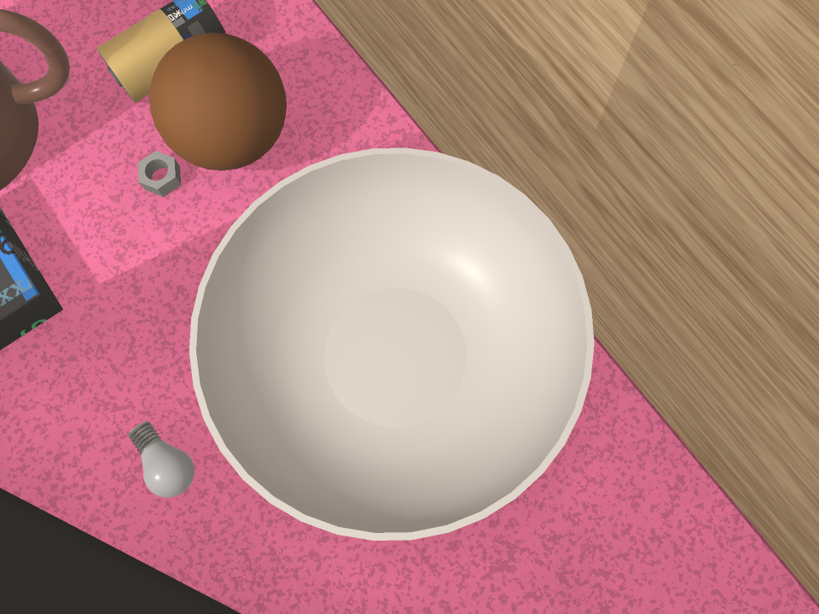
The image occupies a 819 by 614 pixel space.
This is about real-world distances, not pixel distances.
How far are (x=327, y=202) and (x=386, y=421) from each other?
0.359ft

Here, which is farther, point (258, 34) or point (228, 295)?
point (258, 34)

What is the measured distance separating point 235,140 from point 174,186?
0.061 m

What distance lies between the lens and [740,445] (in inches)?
26.67

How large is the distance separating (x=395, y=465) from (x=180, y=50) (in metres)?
0.219

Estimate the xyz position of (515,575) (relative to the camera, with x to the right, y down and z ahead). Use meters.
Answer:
(0.049, 0.123, 0.368)

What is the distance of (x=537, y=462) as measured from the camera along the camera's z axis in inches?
13.15

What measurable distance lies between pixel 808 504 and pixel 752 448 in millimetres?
58

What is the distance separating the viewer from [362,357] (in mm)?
394

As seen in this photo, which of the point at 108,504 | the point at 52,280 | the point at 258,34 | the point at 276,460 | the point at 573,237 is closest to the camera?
the point at 276,460

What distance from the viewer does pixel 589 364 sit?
340mm

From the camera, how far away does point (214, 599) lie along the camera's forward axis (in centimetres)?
36.8

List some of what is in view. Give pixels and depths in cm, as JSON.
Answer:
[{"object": "bulb", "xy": [162, 462], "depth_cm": 36.4}, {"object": "bowl", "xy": [392, 344], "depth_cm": 39.5}]

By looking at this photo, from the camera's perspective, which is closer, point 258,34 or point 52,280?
point 52,280

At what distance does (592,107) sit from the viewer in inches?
21.38

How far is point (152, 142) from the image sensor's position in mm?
433

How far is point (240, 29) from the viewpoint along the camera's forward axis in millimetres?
452

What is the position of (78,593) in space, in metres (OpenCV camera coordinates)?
(-0.111, 0.096, 0.269)
